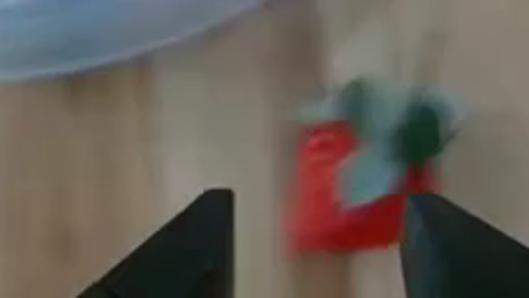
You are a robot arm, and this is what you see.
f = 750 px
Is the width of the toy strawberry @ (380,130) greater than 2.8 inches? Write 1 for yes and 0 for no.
0

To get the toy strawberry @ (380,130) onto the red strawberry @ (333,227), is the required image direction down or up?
down

